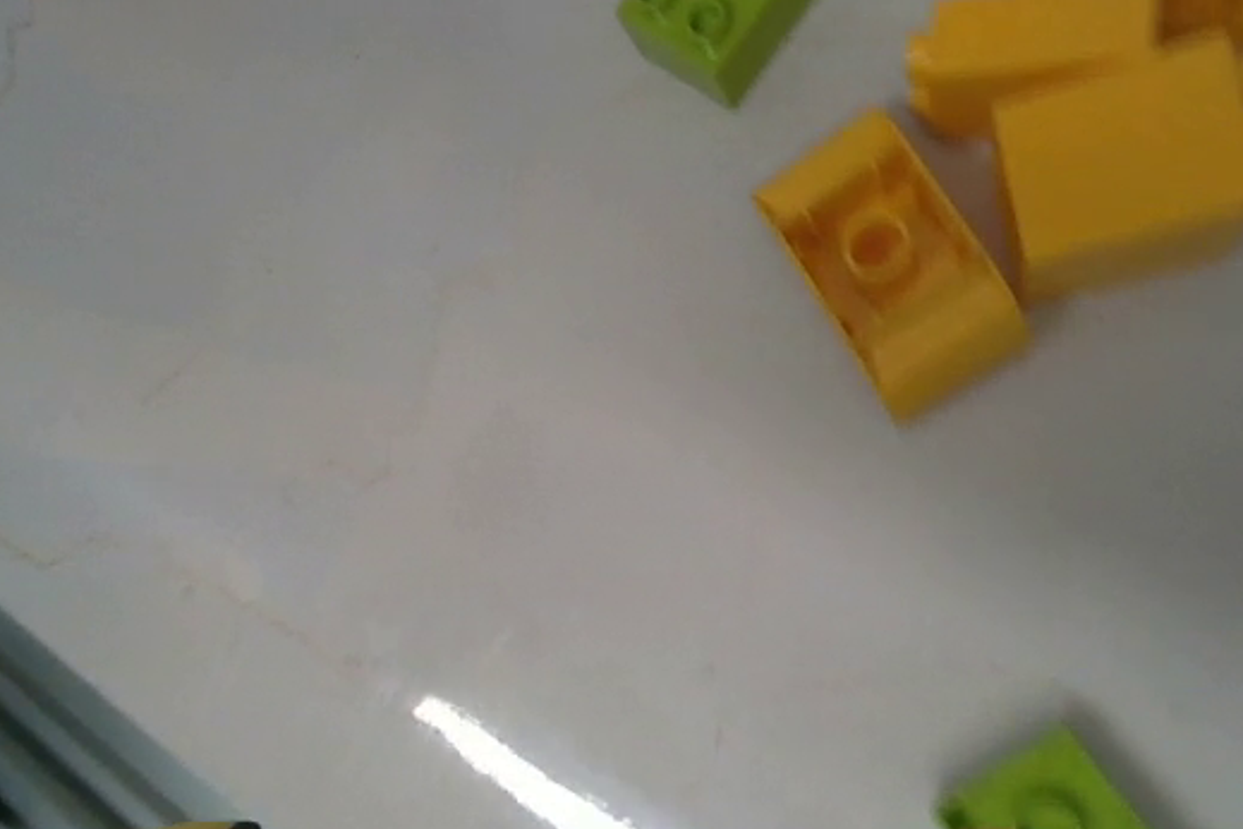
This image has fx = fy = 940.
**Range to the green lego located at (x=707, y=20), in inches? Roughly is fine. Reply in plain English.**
Measured from the camera, the green lego located at (x=707, y=20) is 8 in away.

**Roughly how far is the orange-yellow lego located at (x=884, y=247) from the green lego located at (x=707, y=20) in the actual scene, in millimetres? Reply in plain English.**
The actual distance between the orange-yellow lego located at (x=884, y=247) and the green lego located at (x=707, y=20) is close to 68 mm.

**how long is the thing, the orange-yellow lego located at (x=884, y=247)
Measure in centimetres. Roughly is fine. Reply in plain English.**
Lengthwise, the orange-yellow lego located at (x=884, y=247) comes in at around 6 cm.

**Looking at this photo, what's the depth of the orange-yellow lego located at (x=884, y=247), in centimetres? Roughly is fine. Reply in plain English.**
The camera is separated from the orange-yellow lego located at (x=884, y=247) by 19 cm.

